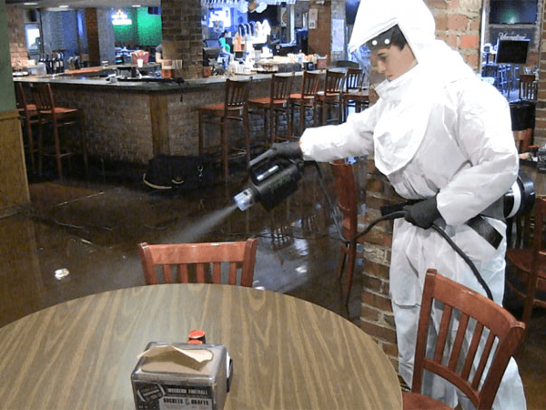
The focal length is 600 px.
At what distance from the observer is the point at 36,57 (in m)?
14.8

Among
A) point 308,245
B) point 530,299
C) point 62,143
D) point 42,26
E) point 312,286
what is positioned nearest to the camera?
point 530,299

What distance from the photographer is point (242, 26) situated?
43.0 ft

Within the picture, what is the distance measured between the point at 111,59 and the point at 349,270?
13630 millimetres

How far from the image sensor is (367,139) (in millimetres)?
2422

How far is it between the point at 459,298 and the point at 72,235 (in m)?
3.71

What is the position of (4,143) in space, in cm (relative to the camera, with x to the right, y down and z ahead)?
(-233, -53, 520)

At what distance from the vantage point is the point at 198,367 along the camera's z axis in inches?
52.2

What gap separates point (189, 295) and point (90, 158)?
5.87 meters

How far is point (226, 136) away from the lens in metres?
6.46

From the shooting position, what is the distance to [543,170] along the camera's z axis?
348 cm

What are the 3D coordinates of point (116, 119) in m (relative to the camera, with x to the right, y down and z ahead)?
(-1.82, -0.99, 6.99)

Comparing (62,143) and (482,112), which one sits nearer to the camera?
(482,112)

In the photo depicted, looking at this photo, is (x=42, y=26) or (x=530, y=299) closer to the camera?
(x=530, y=299)

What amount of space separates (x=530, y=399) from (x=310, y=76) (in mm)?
5441

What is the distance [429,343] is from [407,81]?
3.22ft

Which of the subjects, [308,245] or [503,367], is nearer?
[503,367]

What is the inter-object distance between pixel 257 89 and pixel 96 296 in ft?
19.7

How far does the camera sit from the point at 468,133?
1.96 m

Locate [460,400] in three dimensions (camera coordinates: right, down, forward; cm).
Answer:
(71, 74, 227)

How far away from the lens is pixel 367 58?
2209 mm

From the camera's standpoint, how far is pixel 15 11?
14137 millimetres

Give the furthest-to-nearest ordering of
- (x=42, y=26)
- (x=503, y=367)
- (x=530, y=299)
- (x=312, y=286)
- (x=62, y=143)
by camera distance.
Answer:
(x=42, y=26) > (x=62, y=143) > (x=312, y=286) > (x=530, y=299) > (x=503, y=367)
